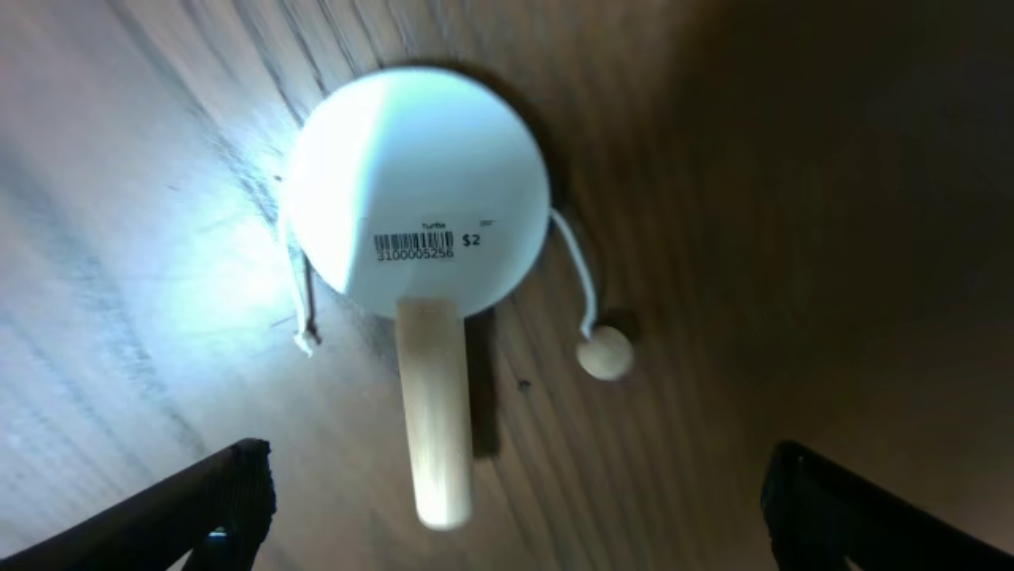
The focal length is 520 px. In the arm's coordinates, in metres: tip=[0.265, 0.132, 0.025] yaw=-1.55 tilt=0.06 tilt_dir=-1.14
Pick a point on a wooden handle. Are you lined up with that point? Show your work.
Wooden handle: at (431, 327)
Spot straight below the gripper: (498, 360)
Offset right in the image: about -0.014 m
Offset up in the image: about 0.017 m
Image right, in the arm's axes = (cos(yaw), sin(yaw)) = (cos(-1.55), sin(-1.55)) = (0.021, -1.000)
Image up, in the arm's axes = (-sin(yaw), cos(yaw)) = (1.000, 0.021)
Move = offset right * image right + offset up * image up = -0.014 * (0.021, -1.000) + 0.017 * (1.000, 0.021) = (0.017, 0.014) m
Target = tip + move = (0.265, 0.132) + (0.017, 0.014) = (0.282, 0.146) m
Length of the move = sqrt(0.017^2 + 0.014^2) = 0.022 m
Lined up (within 0.02 m)? 0.022 >= 0.02, so no
